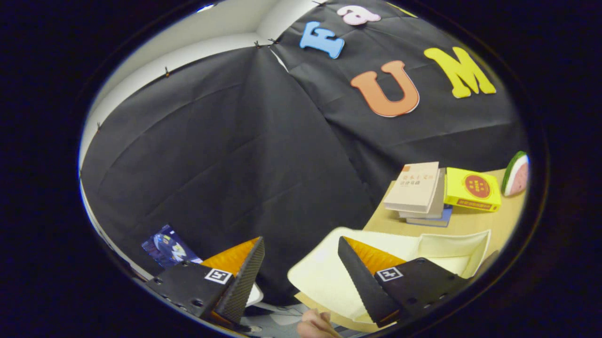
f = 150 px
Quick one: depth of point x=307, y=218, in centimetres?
85.0 centimetres
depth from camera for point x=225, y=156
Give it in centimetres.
70.1 centimetres
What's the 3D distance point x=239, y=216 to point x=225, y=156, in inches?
14.6 inches
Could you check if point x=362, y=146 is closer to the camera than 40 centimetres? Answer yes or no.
No
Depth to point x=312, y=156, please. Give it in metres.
0.881 metres
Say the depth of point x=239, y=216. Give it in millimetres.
713 millimetres
